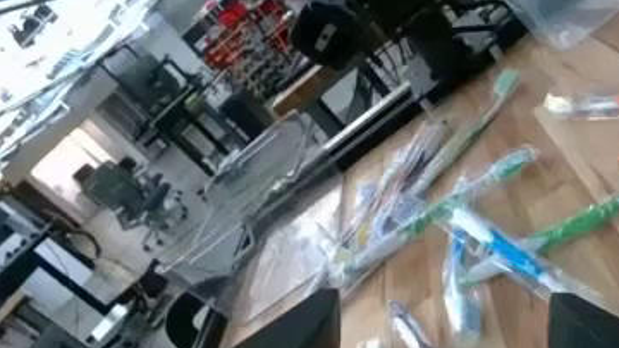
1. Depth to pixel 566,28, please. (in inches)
About 22.3 in.
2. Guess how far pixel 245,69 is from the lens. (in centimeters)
About 527.5 cm.
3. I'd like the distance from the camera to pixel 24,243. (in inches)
About 167.8 in.
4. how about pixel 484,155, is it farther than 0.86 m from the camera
No.
